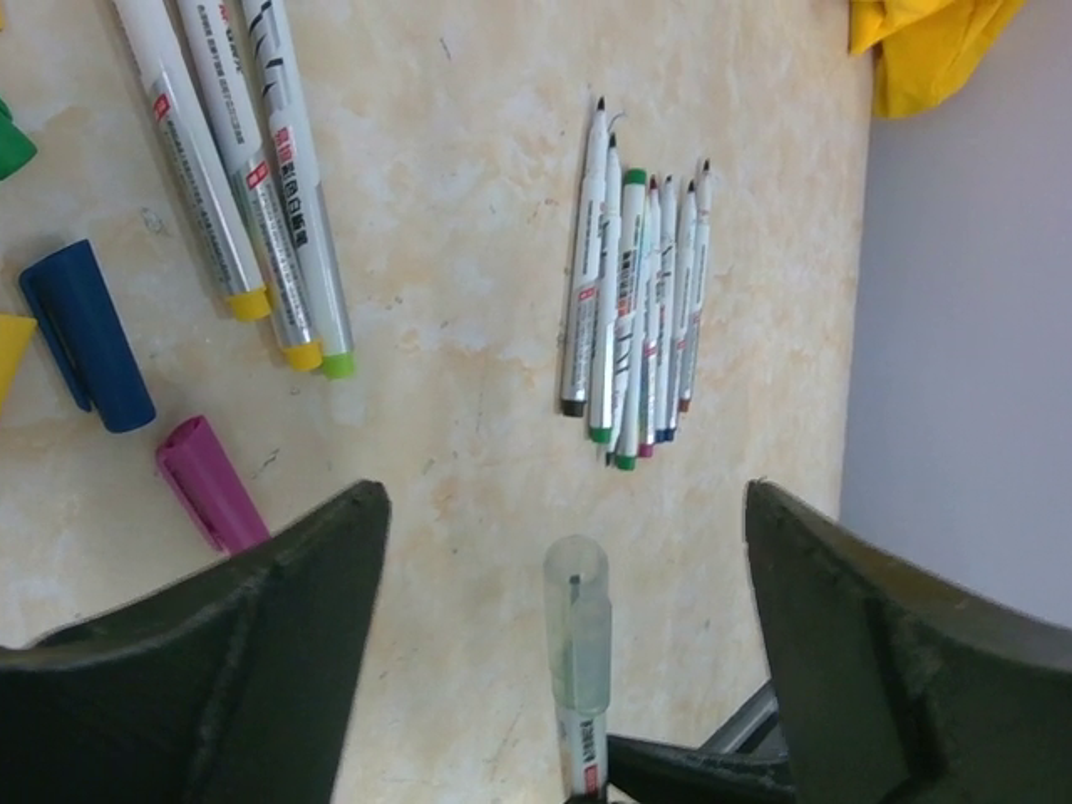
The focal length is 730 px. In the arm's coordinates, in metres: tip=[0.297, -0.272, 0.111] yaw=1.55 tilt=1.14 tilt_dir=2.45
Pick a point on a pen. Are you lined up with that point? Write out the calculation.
Pen: pixel (193, 175)
Going straight down, the gripper lands at: (289, 453)
Gap right in the image ≈ -0.031 m
Gap up in the image ≈ 0.071 m
Image right, in the arm's axes = (cos(yaw), sin(yaw)) = (cos(1.55), sin(1.55)) = (0.021, 1.000)
Image up, in the arm's axes = (-sin(yaw), cos(yaw)) = (-1.000, 0.021)
Move = gap right × image right + gap up × image up = -0.031 × (0.021, 1.000) + 0.071 × (-1.000, 0.021) = (-0.072, -0.030) m
Target = tip + move = (0.297, -0.272) + (-0.072, -0.030) = (0.225, -0.302) m
Length of the move = √((-0.072)² + (-0.030)²) = 0.078 m
Lined up (within 0.02 m)? 0.078 ≥ 0.02, so no
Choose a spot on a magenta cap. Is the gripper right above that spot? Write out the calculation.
Magenta cap: pixel (193, 464)
Going straight down, the gripper lands at: (289, 453)
Gap right in the image ≈ -0.033 m
Gap up in the image ≈ 0.002 m
Image right, in the arm's axes = (cos(yaw), sin(yaw)) = (cos(1.55), sin(1.55)) = (0.021, 1.000)
Image up, in the arm's axes = (-sin(yaw), cos(yaw)) = (-1.000, 0.021)
Move = gap right × image right + gap up × image up = -0.033 × (0.021, 1.000) + 0.002 × (-1.000, 0.021) = (-0.003, -0.033) m
Target = tip + move = (0.297, -0.272) + (-0.003, -0.033) = (0.294, -0.305) m
Length of the move = √((-0.003)² + (-0.033)²) = 0.033 m
Lined up (within 0.02 m)? 0.033 ≥ 0.02, so no
